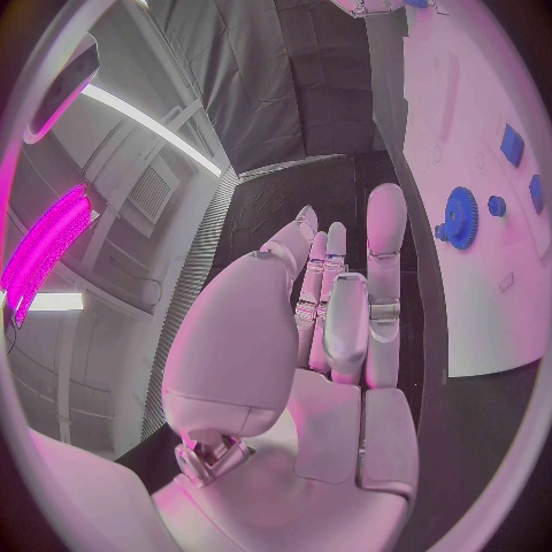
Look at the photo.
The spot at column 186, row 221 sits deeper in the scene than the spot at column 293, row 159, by 49.5 cm.
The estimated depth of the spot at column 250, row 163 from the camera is 124.6 cm.
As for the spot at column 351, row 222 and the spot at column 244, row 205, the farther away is the spot at column 244, row 205.
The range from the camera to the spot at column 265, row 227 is 103.3 cm.
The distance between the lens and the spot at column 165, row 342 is 116.1 cm.
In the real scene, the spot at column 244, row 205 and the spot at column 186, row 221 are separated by 90.6 cm, point to point.
